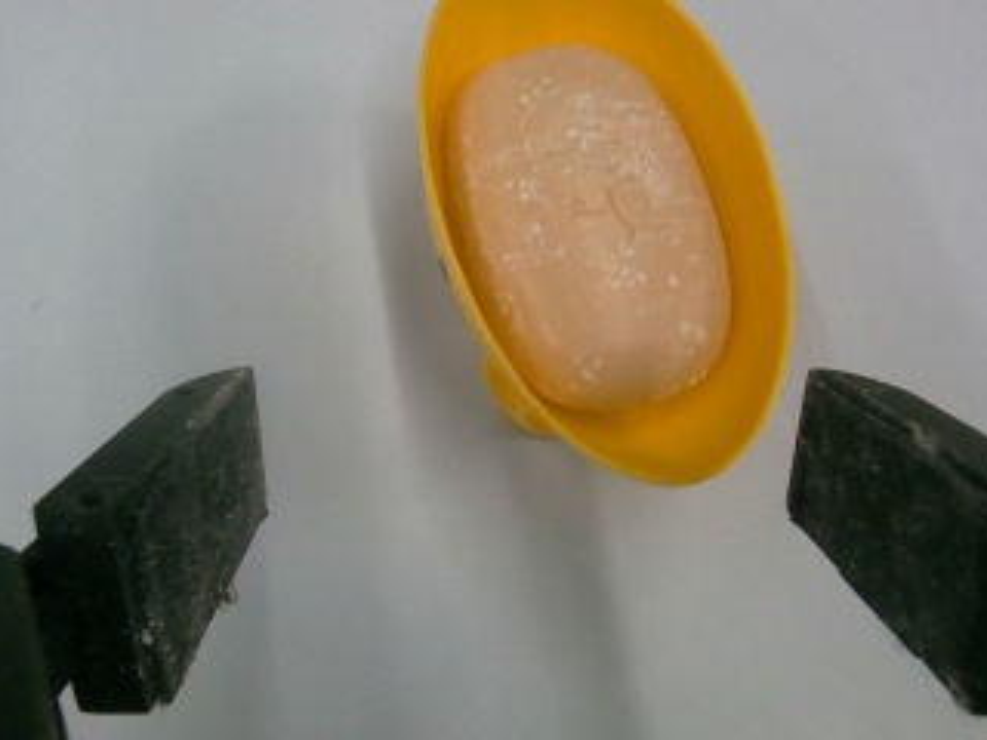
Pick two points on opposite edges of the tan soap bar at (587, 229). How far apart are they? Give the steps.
Physical span ≈ 8.3 cm
Endpoints: (533, 49), (639, 401)
Span in pixels = sqrt((639 - 533)^2 + (401 - 49)^2) = 368 px
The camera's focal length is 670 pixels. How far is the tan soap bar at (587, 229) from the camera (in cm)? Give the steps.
Distance = focal length * physical span / span in pixels = 670 * 8.3 / 368 = 15.1 cm
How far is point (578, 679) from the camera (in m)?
0.16
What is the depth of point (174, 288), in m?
0.19
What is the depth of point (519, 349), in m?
0.14
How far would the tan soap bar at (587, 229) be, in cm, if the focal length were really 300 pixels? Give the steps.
Distance = focal length * physical span / span in pixels = 300 * 8.3 / 368 = 6.8 cm
